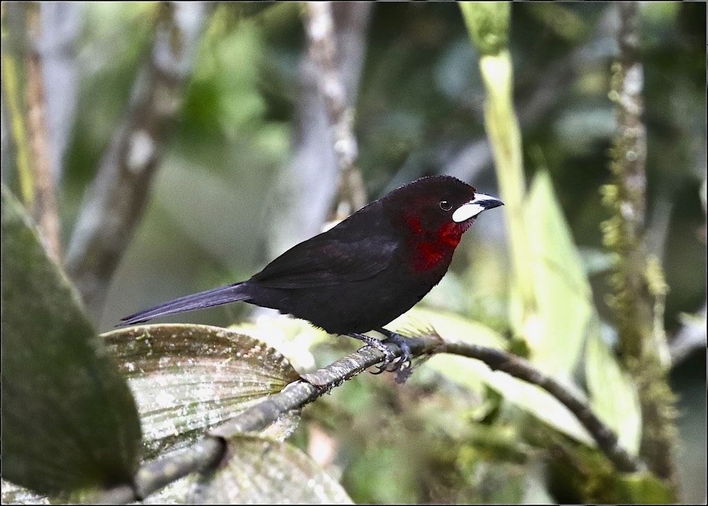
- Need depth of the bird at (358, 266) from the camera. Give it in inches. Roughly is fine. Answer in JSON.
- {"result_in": 20}
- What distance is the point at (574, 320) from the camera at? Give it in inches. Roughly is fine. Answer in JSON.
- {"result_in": 28}
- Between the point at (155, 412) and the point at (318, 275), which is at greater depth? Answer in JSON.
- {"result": "point at (318, 275)"}
